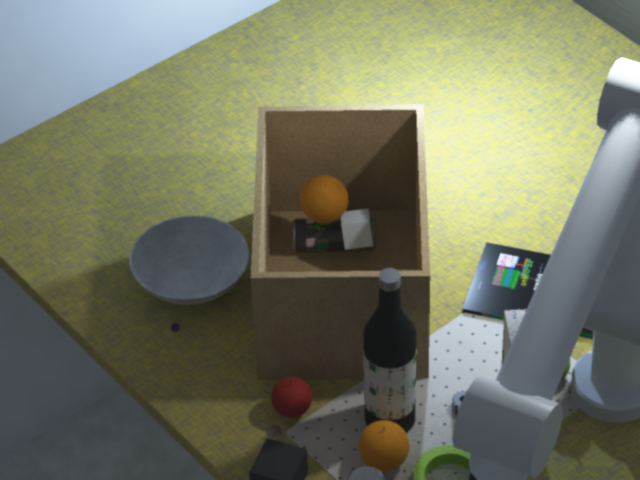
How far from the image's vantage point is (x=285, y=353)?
10.748ft

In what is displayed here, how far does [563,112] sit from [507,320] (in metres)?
0.70

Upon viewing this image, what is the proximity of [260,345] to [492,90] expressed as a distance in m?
0.78

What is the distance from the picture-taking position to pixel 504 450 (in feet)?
8.80

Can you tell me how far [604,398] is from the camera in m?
3.23

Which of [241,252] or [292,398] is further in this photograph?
[241,252]

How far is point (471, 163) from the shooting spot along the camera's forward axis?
365.9 cm

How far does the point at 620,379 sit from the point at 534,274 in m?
0.31

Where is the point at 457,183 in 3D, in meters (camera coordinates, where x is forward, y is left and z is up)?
(3.625, -0.228, 0.094)

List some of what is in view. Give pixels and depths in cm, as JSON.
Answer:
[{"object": "bottle", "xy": [390, 358], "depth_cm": 311.0}]

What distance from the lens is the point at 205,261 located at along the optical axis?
350.1 centimetres

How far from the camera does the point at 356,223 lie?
11.194 ft

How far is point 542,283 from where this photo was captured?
2.78 metres

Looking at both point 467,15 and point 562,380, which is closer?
point 562,380

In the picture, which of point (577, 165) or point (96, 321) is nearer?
point (96, 321)

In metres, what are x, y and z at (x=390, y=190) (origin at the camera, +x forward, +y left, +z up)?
(3.545, -0.114, 0.080)

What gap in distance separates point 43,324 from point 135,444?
12.65 inches

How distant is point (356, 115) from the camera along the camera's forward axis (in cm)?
343.3
